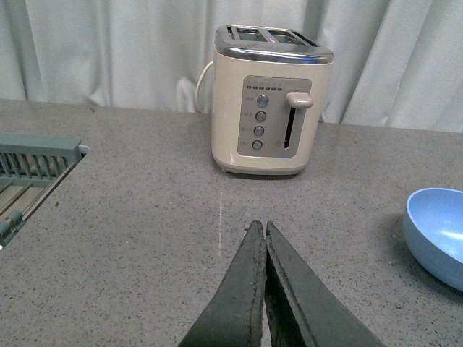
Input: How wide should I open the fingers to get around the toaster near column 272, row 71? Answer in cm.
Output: about 15.1 centimetres
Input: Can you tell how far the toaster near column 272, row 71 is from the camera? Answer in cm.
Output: about 35.6 centimetres
